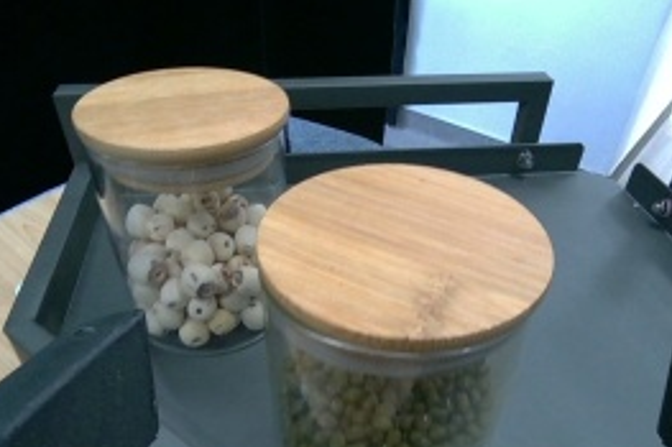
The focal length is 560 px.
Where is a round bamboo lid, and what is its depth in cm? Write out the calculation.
Location: (404, 256)
Edge pixels: (259, 257), (553, 257)
Span in pixels = 553 - 259 = 294 px
Real span ≈ 6.4 cm
Depth = focal length * real span / span in pixels = 560 * 6.4 / 294 = 12.2 cm
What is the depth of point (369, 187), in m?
0.14
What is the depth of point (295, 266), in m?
0.12
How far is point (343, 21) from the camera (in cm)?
131.6
